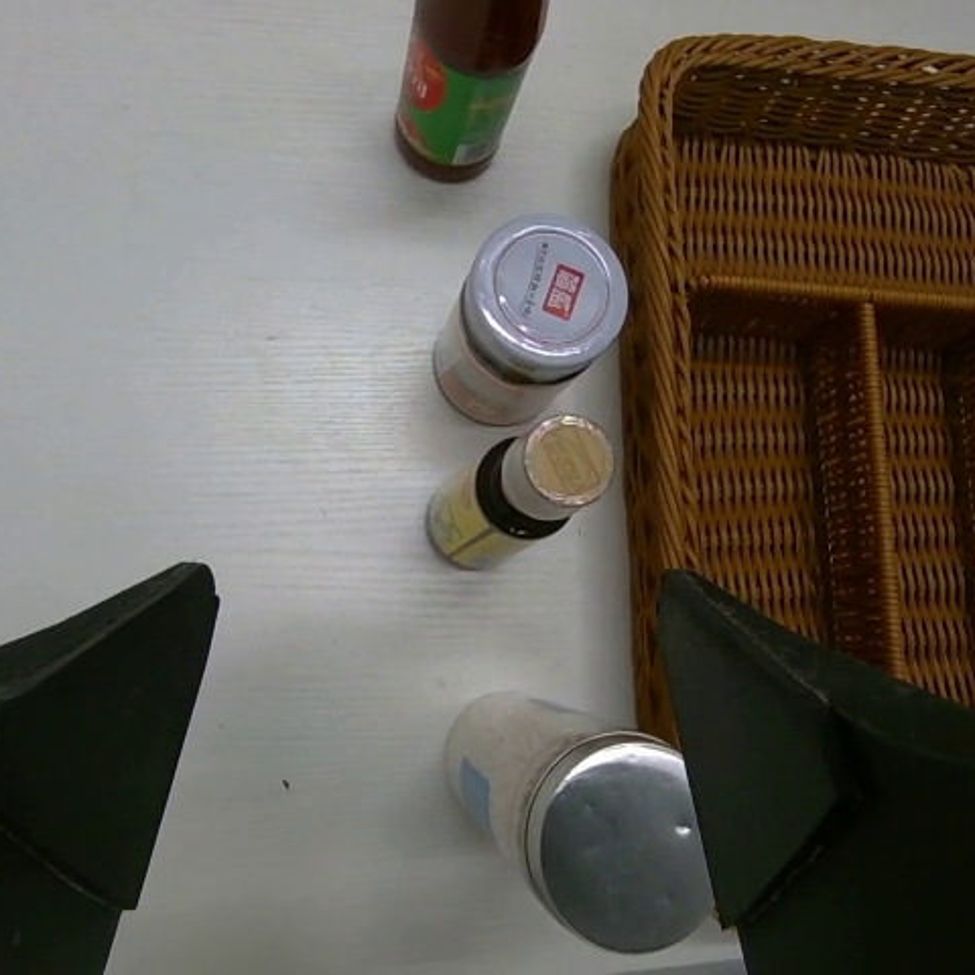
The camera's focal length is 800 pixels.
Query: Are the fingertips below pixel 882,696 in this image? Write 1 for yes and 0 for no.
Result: 0
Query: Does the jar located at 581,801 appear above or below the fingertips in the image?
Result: below
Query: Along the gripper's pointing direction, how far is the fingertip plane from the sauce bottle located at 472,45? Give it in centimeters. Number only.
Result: 24.7
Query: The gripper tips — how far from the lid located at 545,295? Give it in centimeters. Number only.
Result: 17.8
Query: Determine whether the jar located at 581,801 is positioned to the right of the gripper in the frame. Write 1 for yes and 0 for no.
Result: 1
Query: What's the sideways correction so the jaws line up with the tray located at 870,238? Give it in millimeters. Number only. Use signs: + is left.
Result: -227
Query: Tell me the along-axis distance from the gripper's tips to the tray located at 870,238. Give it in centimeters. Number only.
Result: 30.2
